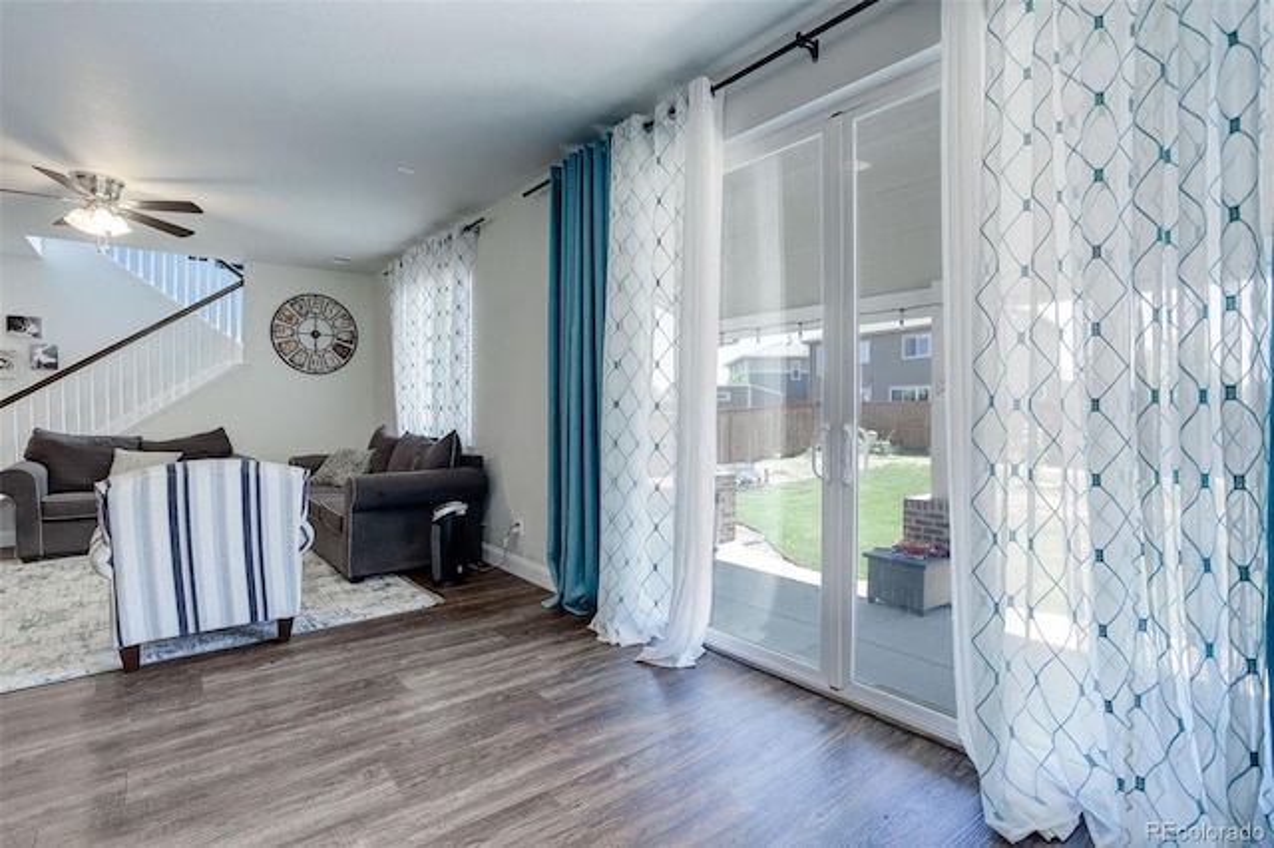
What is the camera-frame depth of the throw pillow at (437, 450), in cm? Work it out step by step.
Edges: (416, 468), (461, 443)
Physical size across the view ~ 36.0 cm
Size in pixels = sqrt((461 - 416)**2 + (468 - 443)**2) = 51 px
Focal length ~ 640 px
Distance from the camera = focal length * physical size / size in pixels = 640 * 36.0 / 51 = 451.8 cm
